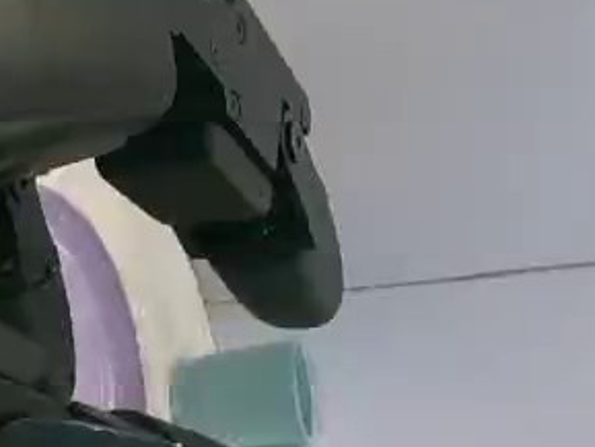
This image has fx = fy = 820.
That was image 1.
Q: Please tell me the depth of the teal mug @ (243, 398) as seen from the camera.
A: 626 mm
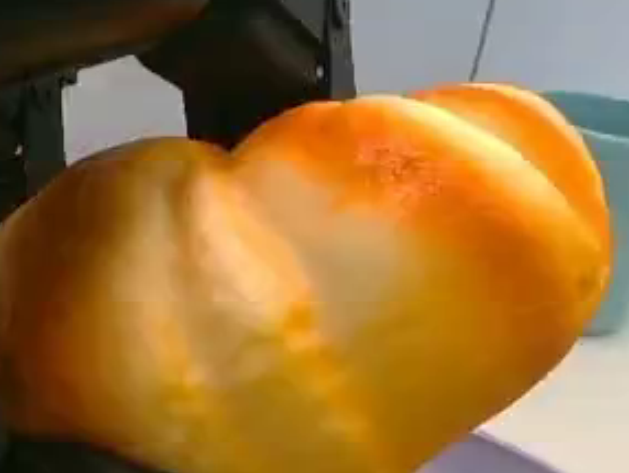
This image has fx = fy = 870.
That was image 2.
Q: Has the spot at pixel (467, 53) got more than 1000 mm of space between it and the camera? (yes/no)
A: No
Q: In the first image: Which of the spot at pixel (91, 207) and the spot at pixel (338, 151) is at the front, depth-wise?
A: The spot at pixel (91, 207)
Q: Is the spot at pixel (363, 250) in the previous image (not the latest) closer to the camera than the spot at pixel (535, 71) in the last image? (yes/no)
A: No
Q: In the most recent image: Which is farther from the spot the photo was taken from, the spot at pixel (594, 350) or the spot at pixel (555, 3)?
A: The spot at pixel (555, 3)
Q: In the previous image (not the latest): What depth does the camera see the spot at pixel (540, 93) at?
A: 624 mm
